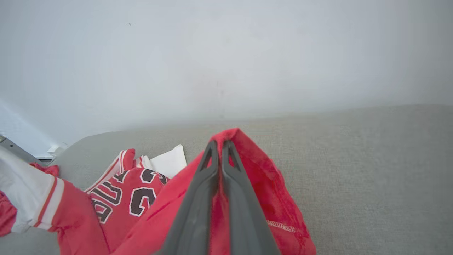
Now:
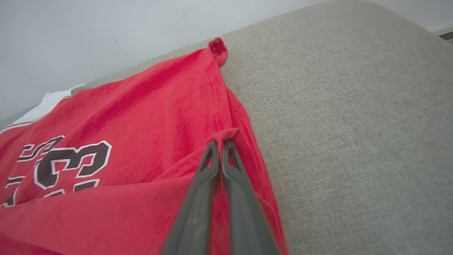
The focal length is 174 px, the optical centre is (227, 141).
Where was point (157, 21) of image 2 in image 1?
[263, 89]
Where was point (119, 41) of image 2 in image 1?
[229, 98]
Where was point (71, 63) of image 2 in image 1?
[189, 105]
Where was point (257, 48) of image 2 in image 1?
[358, 147]
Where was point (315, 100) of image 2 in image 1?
[412, 221]
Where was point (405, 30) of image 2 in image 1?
out of view
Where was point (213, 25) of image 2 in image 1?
[309, 99]
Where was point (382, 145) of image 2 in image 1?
out of view
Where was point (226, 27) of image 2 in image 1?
[320, 102]
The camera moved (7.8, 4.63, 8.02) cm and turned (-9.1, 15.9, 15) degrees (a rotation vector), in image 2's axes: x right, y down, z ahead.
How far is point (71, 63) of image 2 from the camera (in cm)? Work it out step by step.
Same point in image 1: (189, 105)
Lens distortion: too large to triangulate
Depth ≈ 42.1 cm
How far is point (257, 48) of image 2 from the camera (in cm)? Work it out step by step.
Same point in image 1: (358, 147)
Lens distortion: small
Without the rotation = (358, 147) rotated by (9.1, -15.9, -15) degrees = (290, 96)
Shift in y = 96 − 48 = 48 px
Pixels from centre = 96 − 141 = -45 px
Depth = (focal length × move down − pixels from centre × move ahead) / shift = (174 × 4.63 − (-45) × 8.02) / 48 = (805.62 − (-360.9)) / 48 = 1166.52 / 48 = 24.3 cm
